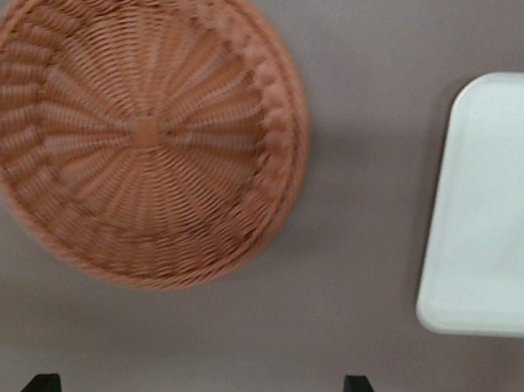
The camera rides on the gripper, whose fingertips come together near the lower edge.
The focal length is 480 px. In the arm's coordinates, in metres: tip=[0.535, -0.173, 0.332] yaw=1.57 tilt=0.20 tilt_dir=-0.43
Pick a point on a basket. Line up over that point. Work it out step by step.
Basket: pixel (144, 108)
Going straight down, the gripper lands at: (254, 171)
Offset right in the image ≈ -0.102 m
Offset up in the image ≈ 0.058 m
Image right, in the arm's axes = (cos(yaw), sin(yaw)) = (cos(1.57), sin(1.57)) = (0.001, 1.000)
Image up, in the arm's axes = (-sin(yaw), cos(yaw)) = (-1.000, 0.001)
Move = offset right × image right + offset up × image up = -0.102 × (0.001, 1.000) + 0.058 × (-1.000, 0.001) = (-0.058, -0.102) m
New position = tip + move = (0.535, -0.173) + (-0.058, -0.102) = (0.477, -0.275) m
Length of the move = √((-0.058)² + (-0.102)²) = 0.117 m
Lined up already (within 0.02 m)? 0.117 ≥ 0.02, so no
